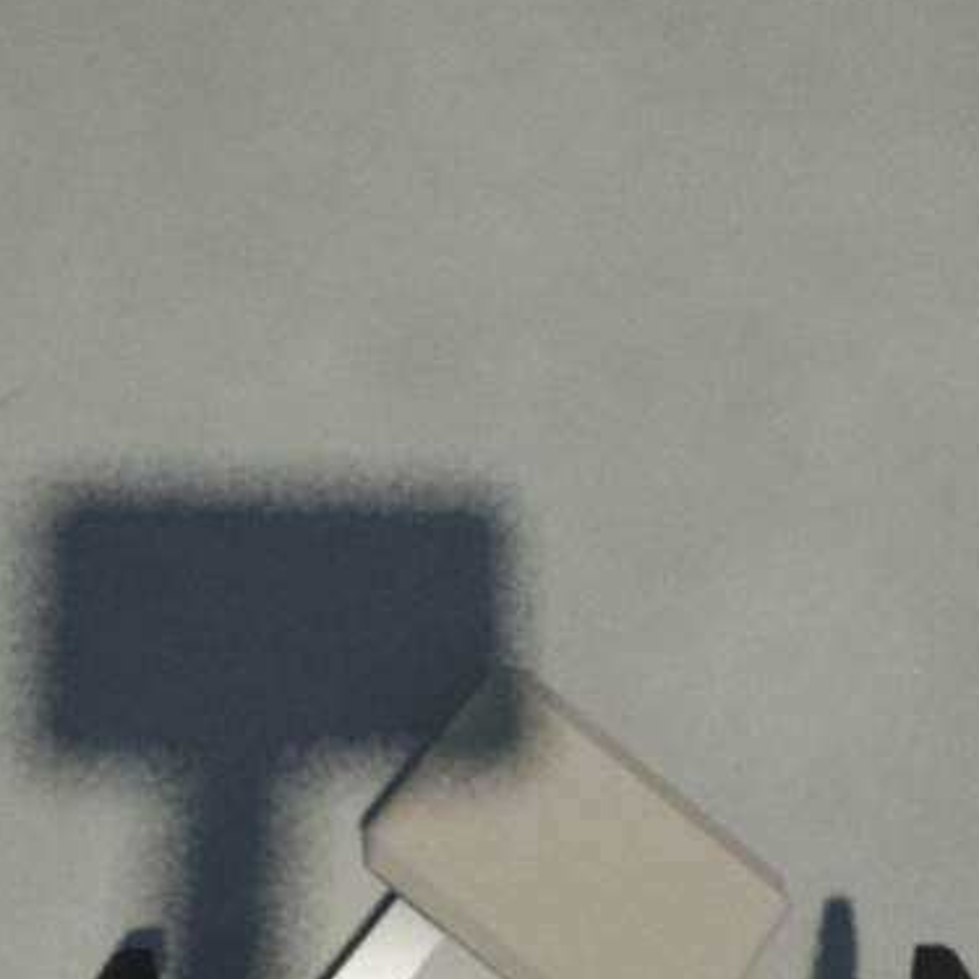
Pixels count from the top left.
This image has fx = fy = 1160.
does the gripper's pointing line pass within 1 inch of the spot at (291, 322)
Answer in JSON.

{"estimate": false}

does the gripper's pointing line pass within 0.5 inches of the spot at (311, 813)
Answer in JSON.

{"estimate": false}

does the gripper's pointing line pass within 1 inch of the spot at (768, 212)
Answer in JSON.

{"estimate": false}

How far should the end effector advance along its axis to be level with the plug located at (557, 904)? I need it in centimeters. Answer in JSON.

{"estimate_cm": 0.5}

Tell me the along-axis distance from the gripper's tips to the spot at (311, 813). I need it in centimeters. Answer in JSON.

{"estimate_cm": 1.8}

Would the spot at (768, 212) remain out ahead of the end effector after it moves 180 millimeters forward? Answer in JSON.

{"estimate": false}

